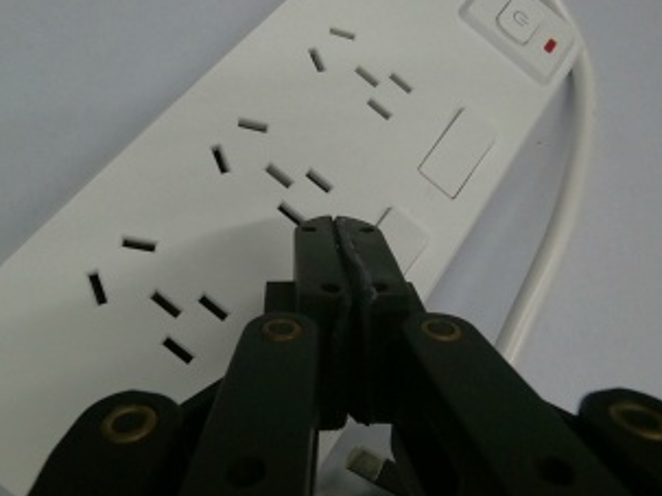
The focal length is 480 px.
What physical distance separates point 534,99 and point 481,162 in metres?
0.034

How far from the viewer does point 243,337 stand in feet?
0.235

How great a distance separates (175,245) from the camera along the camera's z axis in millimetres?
115

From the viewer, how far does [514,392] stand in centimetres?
6.3

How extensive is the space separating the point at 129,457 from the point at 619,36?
259 millimetres

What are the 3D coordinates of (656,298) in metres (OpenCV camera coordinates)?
(0.124, 0.019, 0.188)

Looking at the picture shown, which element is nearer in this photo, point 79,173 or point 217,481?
point 217,481

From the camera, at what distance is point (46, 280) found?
0.342 feet

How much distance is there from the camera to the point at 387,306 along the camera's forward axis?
79mm

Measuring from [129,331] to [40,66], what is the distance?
9.4 cm

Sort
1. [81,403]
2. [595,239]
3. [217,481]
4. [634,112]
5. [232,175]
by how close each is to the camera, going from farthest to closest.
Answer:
1. [634,112]
2. [595,239]
3. [232,175]
4. [81,403]
5. [217,481]

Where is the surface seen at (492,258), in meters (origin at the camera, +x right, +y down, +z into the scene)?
(0.057, 0.004, 0.172)

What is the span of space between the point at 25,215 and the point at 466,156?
5.15 inches

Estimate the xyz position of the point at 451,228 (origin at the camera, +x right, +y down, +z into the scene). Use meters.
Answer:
(0.034, -0.006, 0.139)

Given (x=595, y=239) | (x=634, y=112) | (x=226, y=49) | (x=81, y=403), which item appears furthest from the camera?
(x=634, y=112)

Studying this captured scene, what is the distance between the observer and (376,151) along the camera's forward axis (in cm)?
13.9

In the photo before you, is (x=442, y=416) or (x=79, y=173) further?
(x=79, y=173)

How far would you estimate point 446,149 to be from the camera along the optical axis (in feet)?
0.480

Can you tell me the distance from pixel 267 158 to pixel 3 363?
7.9 centimetres

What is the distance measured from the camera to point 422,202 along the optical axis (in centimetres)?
13.9

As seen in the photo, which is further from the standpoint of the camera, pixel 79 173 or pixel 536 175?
pixel 536 175

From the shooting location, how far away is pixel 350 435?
13.8 centimetres

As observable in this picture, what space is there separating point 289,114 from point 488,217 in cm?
8.5
